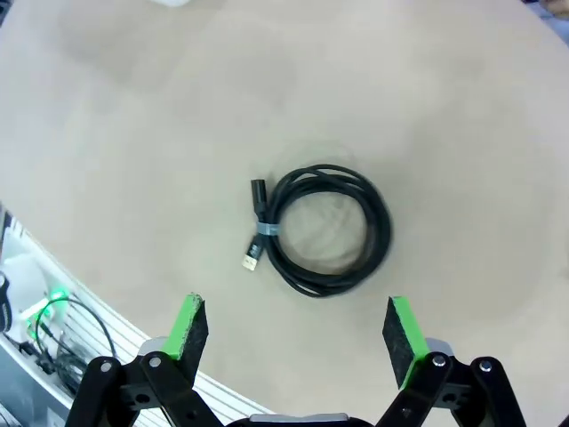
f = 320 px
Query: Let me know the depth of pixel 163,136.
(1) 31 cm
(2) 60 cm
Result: 1
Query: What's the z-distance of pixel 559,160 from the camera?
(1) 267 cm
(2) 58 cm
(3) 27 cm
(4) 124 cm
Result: 3
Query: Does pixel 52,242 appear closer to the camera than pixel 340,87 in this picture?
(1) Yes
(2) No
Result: 2
